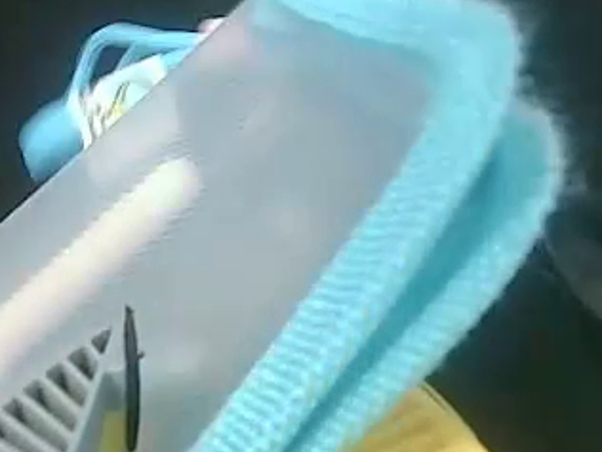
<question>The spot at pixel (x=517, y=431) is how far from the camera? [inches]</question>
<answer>10.2in</answer>
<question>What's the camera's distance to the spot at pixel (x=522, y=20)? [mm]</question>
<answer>334mm</answer>
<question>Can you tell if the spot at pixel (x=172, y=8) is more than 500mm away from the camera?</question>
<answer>No</answer>
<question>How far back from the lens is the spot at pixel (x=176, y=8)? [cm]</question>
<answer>32.0cm</answer>
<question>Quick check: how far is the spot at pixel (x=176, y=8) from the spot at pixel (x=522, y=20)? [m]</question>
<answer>0.131m</answer>
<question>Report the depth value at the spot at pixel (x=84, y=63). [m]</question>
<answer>0.294m</answer>
